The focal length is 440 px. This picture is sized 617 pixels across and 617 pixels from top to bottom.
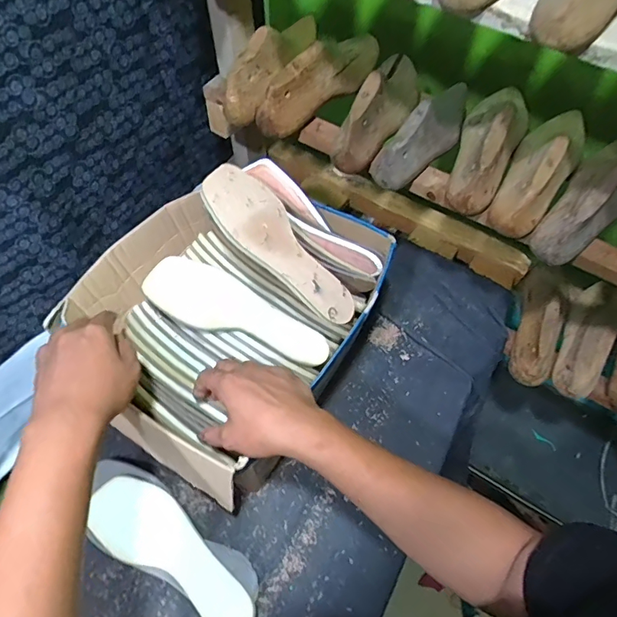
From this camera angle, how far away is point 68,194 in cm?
64.7

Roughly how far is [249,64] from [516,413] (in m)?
0.818

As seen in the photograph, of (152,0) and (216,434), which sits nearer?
(216,434)

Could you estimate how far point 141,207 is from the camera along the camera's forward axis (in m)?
0.790

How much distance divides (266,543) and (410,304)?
1.389 ft

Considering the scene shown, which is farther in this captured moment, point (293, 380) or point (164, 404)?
point (164, 404)

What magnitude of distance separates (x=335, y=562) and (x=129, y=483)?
276mm

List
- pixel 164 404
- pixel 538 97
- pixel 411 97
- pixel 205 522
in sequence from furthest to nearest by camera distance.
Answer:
1. pixel 538 97
2. pixel 411 97
3. pixel 205 522
4. pixel 164 404

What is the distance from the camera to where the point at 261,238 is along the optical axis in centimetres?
51.9

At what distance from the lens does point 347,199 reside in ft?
2.905

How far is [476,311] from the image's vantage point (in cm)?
74.3

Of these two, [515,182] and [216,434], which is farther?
[515,182]

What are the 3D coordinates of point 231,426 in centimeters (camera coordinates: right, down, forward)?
(-7.5, 11.6, 43.2)

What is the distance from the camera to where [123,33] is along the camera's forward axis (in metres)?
0.608

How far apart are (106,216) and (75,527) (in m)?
0.548

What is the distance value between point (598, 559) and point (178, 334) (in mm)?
464

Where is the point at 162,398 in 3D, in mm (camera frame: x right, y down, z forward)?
(-171, 105, 516)

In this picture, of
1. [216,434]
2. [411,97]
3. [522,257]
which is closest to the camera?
[216,434]

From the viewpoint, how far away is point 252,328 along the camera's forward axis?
1.864 feet

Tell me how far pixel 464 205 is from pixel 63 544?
51.9cm

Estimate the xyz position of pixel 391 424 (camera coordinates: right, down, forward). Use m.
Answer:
(0.120, 0.167, 0.640)

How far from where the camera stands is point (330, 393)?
652 millimetres

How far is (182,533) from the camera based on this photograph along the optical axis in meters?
0.536
